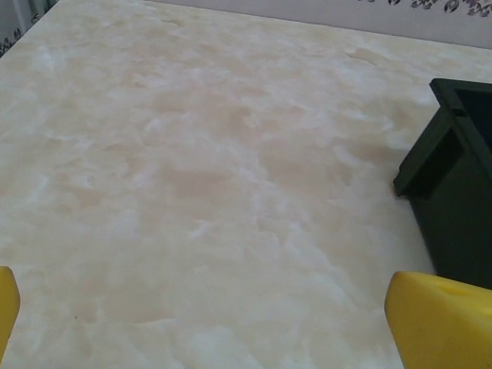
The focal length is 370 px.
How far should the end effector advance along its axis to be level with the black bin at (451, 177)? 12.7 centimetres
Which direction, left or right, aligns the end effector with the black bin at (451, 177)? right
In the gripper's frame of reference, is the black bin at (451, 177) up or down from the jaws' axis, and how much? down: 4.0 centimetres
